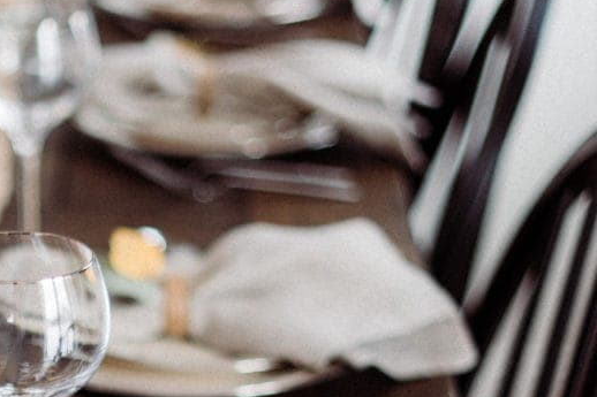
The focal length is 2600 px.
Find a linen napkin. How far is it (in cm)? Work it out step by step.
Position in the image: (305, 305)
Edges: (116, 308), (458, 308)
Apparent span = 458 - 116 = 342 px
Actual span ≈ 22.3 cm
Depth = focal length · actual span / apparent span = 2600 · 22.3 / 342 = 169.5 cm
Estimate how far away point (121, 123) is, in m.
2.164
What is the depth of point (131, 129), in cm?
214.5
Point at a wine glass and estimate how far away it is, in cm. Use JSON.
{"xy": [14, 354], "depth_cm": 132.4}
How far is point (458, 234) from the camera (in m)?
2.224
